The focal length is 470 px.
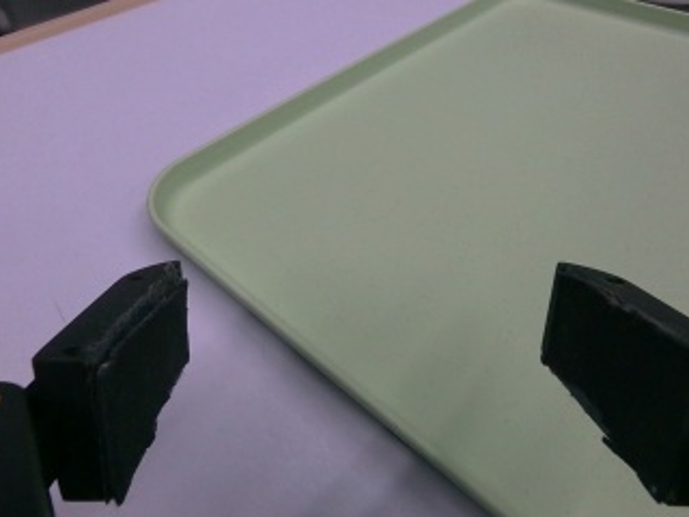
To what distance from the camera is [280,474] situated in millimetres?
152

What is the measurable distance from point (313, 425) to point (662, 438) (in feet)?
0.37

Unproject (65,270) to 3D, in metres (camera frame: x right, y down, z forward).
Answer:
(-0.126, 0.005, 0.205)

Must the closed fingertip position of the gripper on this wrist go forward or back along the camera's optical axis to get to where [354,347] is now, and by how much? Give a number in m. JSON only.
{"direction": "forward", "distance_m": 0.068}

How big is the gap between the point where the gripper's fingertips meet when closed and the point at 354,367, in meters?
0.07

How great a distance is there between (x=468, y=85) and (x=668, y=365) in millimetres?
267

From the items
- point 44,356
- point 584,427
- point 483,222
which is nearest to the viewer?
point 44,356

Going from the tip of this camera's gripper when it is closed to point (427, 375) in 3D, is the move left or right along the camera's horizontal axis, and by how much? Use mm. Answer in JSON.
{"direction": "right", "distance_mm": 26}

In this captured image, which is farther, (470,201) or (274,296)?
(470,201)

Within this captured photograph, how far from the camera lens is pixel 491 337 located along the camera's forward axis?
0.612 ft

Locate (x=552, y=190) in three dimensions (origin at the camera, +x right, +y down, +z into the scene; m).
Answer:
(0.105, -0.034, 0.241)

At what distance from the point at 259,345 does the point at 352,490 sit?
6.3 cm

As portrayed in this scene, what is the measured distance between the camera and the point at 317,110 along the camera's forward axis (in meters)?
0.28

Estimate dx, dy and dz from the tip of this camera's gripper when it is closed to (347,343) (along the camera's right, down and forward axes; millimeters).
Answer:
(-4, 26, 70)

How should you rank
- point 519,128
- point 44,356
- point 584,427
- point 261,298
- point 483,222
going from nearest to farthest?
1. point 44,356
2. point 584,427
3. point 261,298
4. point 483,222
5. point 519,128

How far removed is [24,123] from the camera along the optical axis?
0.28 m

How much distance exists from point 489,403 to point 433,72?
9.02 inches

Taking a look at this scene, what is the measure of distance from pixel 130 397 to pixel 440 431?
0.12m

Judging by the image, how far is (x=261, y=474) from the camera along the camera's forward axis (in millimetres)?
152

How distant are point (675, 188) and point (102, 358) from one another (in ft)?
0.90

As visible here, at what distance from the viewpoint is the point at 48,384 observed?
6.3cm

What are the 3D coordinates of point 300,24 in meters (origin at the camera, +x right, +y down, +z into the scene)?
(-0.035, -0.187, 0.371)

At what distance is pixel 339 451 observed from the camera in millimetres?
158

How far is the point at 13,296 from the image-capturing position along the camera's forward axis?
0.20 m

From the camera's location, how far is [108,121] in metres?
0.28

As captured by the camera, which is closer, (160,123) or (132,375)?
(132,375)
